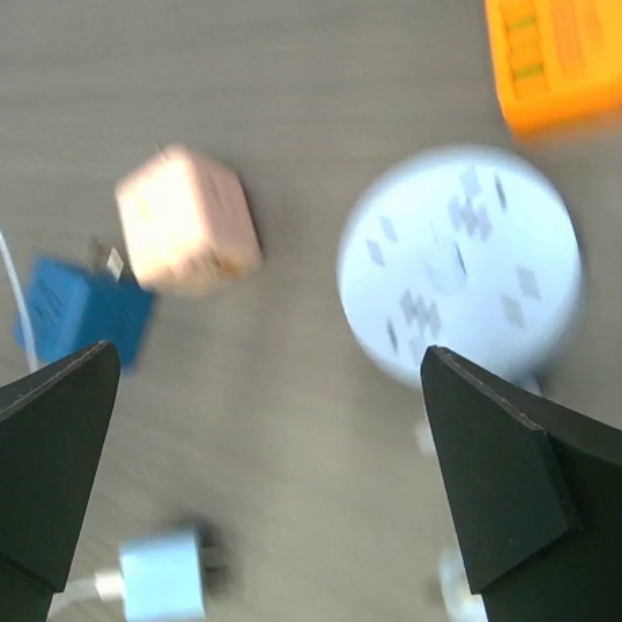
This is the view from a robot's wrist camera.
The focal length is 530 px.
### Identify whether the orange power strip @ (x=559, y=26) is left or right of the gripper in the image.
Right.

